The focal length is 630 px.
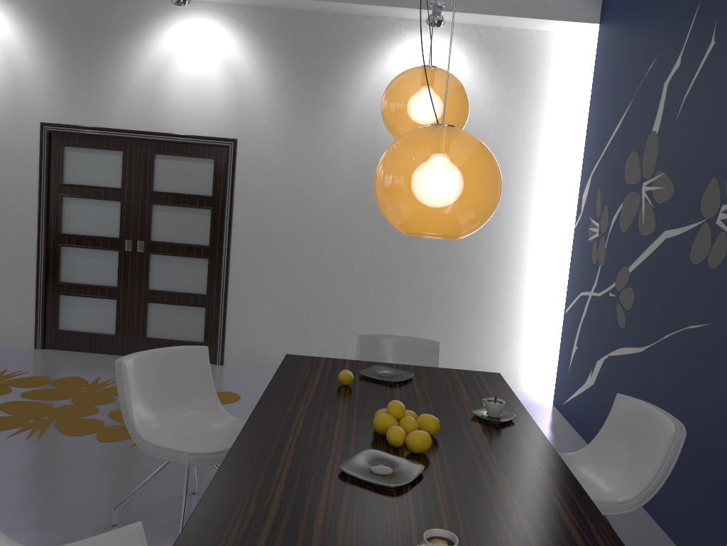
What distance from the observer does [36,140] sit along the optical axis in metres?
5.62

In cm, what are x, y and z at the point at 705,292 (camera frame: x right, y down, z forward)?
(172, 10, 316)

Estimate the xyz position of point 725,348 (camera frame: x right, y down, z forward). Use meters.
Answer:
(1.69, 0.35, 2.94)

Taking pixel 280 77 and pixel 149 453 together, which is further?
pixel 280 77

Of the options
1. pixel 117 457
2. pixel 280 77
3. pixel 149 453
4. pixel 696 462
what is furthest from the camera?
pixel 280 77

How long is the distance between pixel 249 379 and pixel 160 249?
4.76 feet

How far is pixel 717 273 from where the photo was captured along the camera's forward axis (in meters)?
3.07

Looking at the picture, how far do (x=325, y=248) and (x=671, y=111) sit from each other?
3.01m

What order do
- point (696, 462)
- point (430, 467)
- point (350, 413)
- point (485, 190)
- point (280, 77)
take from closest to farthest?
point (485, 190) < point (430, 467) < point (350, 413) < point (696, 462) < point (280, 77)

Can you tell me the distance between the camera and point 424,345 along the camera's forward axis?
3.87 m

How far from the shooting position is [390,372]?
122 inches

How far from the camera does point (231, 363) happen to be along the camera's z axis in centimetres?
581

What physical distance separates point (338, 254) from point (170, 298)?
160 centimetres

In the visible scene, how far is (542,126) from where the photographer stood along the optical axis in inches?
217

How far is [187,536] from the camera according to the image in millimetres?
1503

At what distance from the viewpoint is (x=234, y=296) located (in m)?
5.74

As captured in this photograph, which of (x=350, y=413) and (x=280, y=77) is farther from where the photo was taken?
(x=280, y=77)

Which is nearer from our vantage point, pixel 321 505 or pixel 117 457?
pixel 321 505

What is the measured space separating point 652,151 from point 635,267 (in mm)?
733

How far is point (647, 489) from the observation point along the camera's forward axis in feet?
8.39

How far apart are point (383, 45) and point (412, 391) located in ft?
11.9

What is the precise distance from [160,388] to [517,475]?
1.82 m

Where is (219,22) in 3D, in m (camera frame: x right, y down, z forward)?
(-1.26, -2.18, 5.48)
